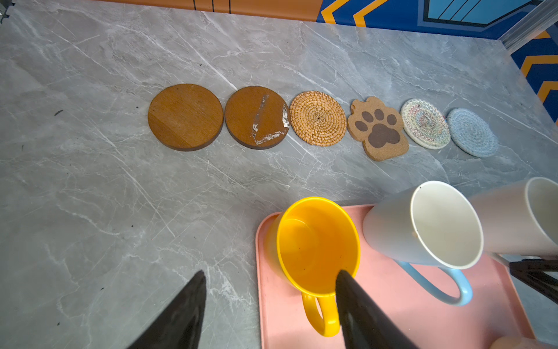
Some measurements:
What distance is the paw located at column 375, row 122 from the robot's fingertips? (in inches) 14.0 in away.
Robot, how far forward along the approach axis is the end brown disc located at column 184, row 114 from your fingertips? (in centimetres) 24.6 cm.
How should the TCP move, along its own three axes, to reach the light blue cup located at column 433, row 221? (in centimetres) It's 20.6 cm right, 7.6 cm down and 13.0 cm forward.
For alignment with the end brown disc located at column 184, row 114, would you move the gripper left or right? Left, as far as I can tell.
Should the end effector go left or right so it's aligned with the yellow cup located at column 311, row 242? The answer is right.
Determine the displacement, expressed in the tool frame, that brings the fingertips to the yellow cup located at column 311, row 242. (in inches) The TCP reaches the yellow cup located at column 311, row 242 after a tool-frame translation of 2.2 in right, 4.5 in down and 5.3 in forward.
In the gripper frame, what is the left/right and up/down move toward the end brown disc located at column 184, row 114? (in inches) To line the gripper up with the end brown disc located at column 184, row 114 in its own frame, it should move 5.1 in left and 1.0 in up.
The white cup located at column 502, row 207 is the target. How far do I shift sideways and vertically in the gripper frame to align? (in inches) To line the gripper up with the white cup located at column 502, row 207 in its own frame, it should move 11.2 in right and 2.3 in down.
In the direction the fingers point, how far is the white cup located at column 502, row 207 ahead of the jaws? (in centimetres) 13.1 cm ahead.
